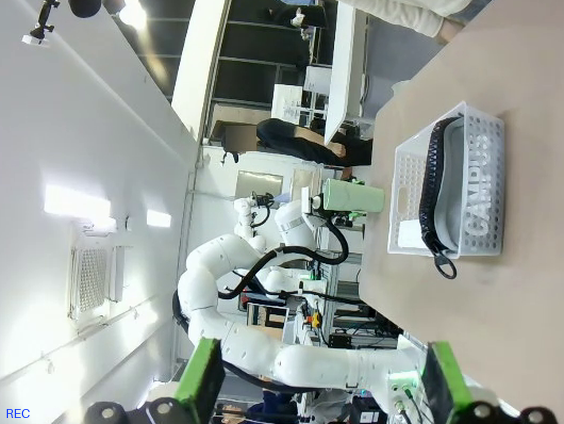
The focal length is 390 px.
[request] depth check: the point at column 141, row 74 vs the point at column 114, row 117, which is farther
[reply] The point at column 141, row 74.
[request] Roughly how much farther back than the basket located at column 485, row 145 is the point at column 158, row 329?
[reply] 5.1 metres.
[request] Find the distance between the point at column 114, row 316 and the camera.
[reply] 4.2 metres.
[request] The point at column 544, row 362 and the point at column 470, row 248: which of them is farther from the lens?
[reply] The point at column 470, row 248.
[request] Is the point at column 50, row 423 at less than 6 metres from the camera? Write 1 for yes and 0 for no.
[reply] 1
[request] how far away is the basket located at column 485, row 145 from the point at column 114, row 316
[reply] 4.6 metres.
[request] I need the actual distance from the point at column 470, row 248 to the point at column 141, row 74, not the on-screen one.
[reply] 5.4 metres.
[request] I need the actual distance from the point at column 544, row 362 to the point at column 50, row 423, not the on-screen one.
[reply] 3.8 metres.
